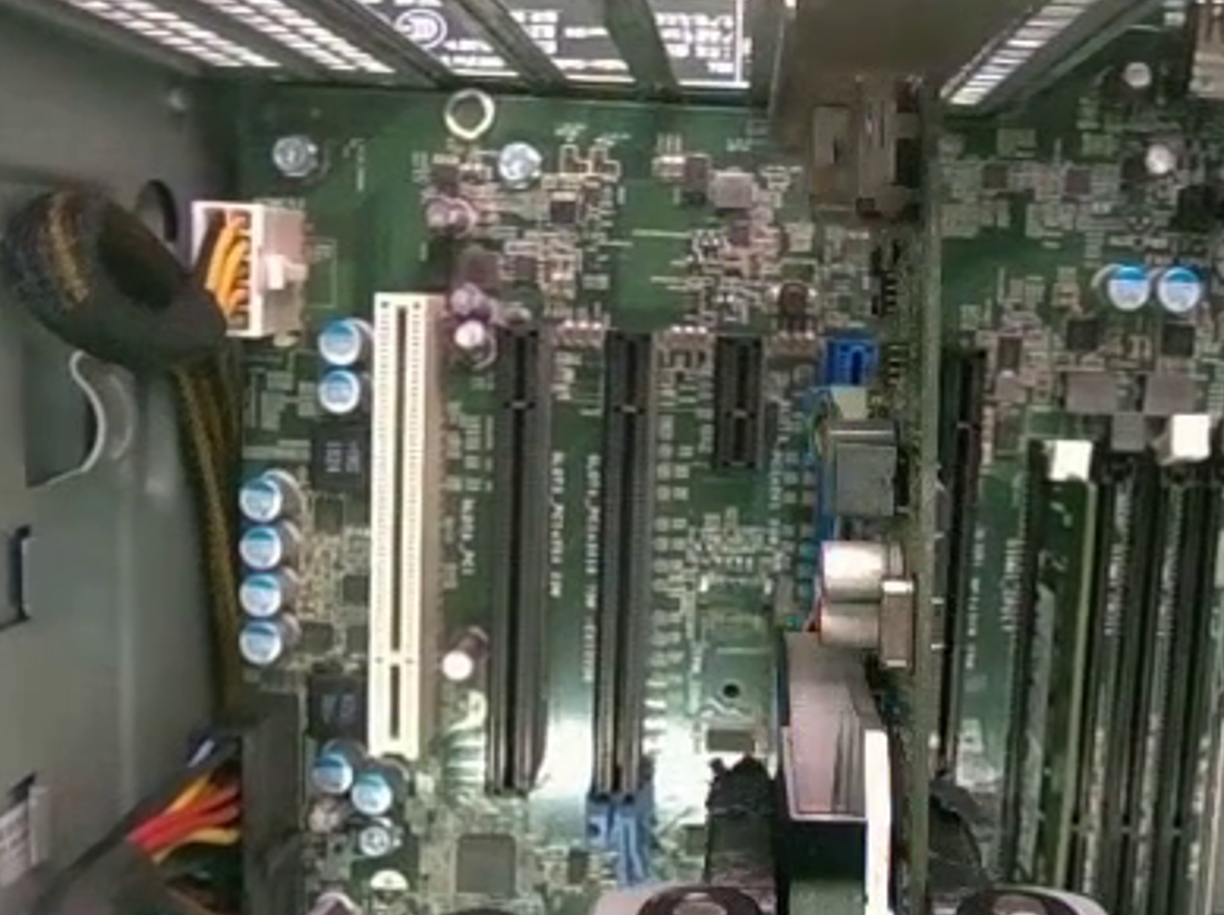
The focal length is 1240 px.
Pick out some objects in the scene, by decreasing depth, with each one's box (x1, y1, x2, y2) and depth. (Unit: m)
black memory slot: [592, 333, 654, 796]; 0.236 m
black PCIe slot: [488, 327, 554, 796]; 0.230 m
black memory slot: [935, 349, 985, 777]; 0.229 m
black PCIe slot: [711, 336, 765, 472]; 0.228 m
blue capacitor: [318, 318, 371, 368]; 0.228 m
blue capacitor: [1155, 264, 1205, 318]; 0.227 m
blue capacitor: [1101, 264, 1152, 314]; 0.226 m
white PCI slot: [368, 296, 444, 761]; 0.224 m

